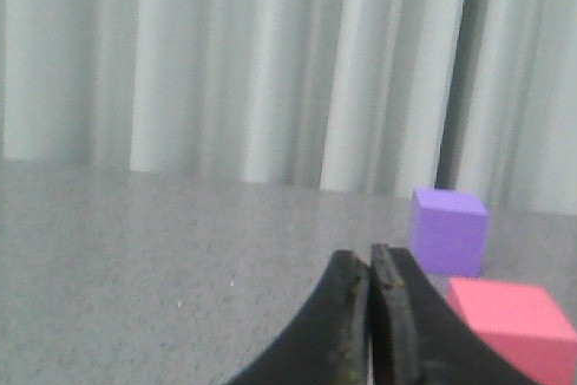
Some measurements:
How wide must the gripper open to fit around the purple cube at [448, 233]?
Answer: 6.6 centimeters
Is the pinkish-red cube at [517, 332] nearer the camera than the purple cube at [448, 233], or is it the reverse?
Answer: the pinkish-red cube
